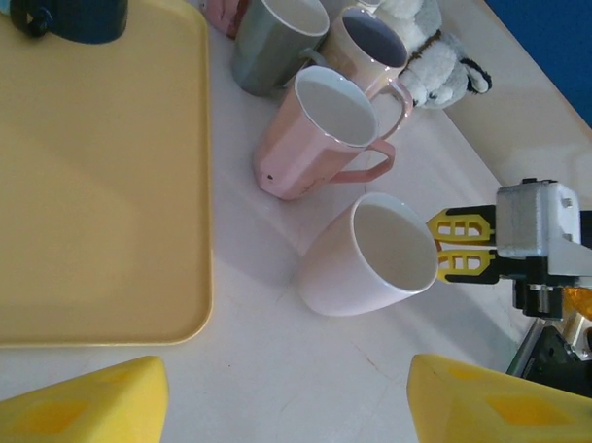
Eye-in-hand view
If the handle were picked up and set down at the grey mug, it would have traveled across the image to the left.
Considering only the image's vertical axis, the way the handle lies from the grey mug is down.
